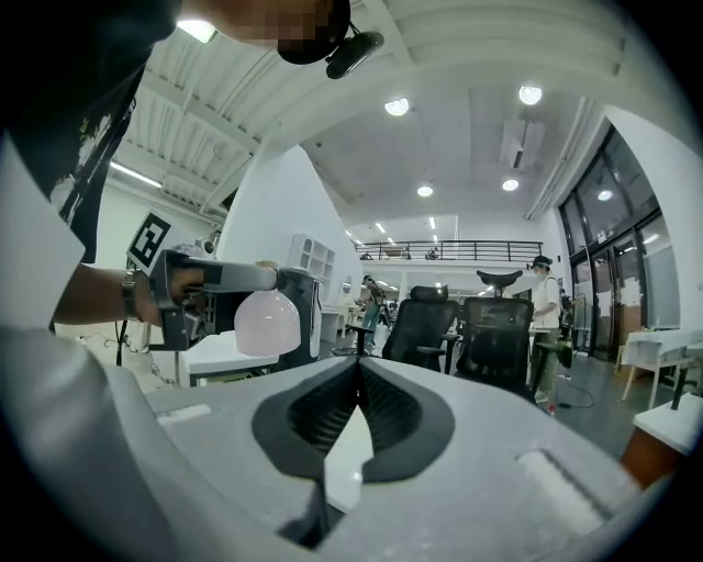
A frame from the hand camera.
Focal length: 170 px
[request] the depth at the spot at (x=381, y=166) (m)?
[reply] 5.313
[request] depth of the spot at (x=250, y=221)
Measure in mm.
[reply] 1345
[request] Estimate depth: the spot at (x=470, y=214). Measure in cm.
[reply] 590.6
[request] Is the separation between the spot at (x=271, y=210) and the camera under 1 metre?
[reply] No.
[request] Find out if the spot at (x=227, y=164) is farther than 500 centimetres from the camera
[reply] No.
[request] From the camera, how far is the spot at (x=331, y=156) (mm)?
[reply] 5160
